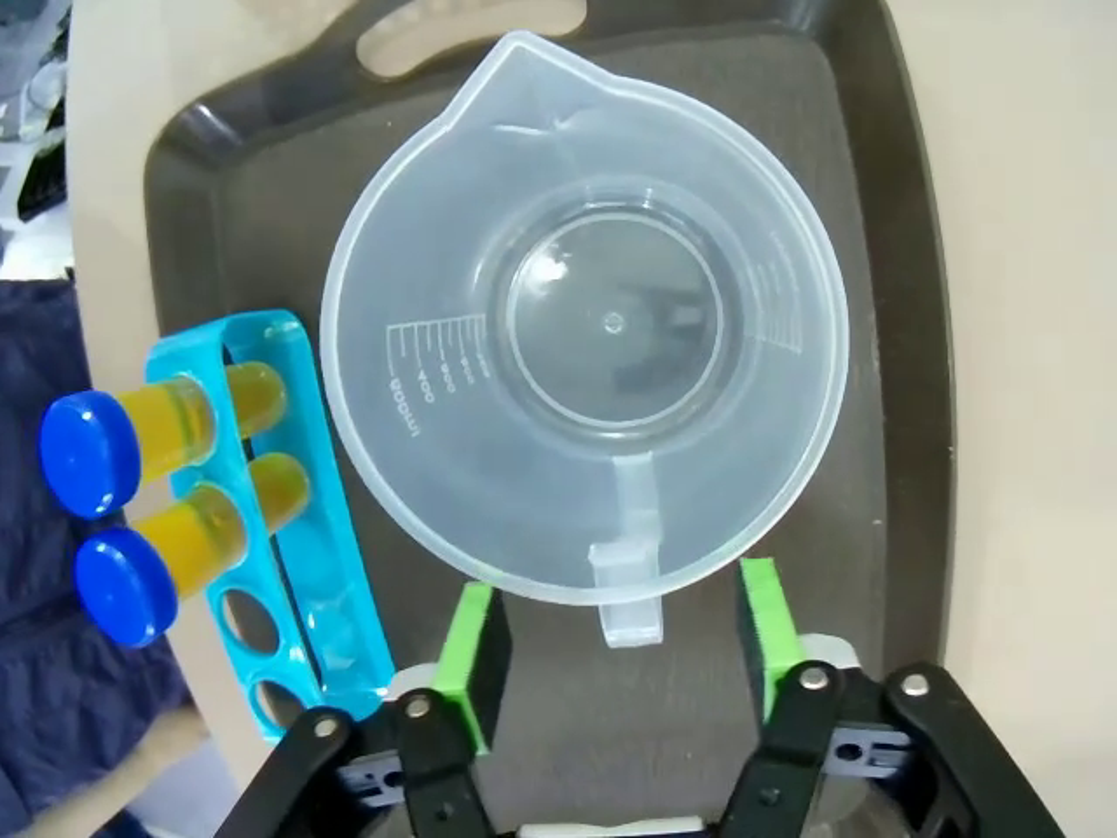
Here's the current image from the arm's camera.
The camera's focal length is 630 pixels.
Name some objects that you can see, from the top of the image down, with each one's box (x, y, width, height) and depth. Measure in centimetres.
1. brown plastic tray: [145, 0, 808, 828], 22.7 cm
2. blue test tube rack: [147, 311, 247, 429], 22.4 cm
3. test tube with blue cap: [40, 361, 246, 159], 13.2 cm
4. test tube with blue cap: [75, 452, 236, 194], 13.8 cm

